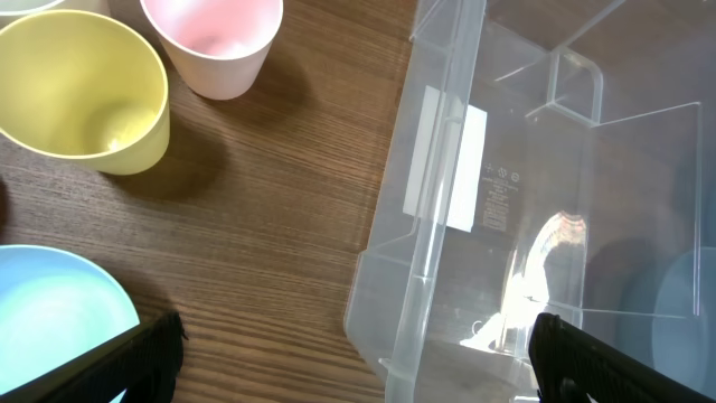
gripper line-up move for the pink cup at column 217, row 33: left: 108 millimetres, then up: 67 millimetres
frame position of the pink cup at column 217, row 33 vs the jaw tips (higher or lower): higher
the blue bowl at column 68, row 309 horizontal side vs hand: left
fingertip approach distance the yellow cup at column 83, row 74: 154 millimetres
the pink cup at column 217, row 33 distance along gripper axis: 234 millimetres
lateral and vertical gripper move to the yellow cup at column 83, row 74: left: 164 millimetres, then up: 46 millimetres
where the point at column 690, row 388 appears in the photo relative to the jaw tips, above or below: below
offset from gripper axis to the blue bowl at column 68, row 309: left: 182 millimetres, then down: 88 millimetres
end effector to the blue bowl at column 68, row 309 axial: 102 millimetres
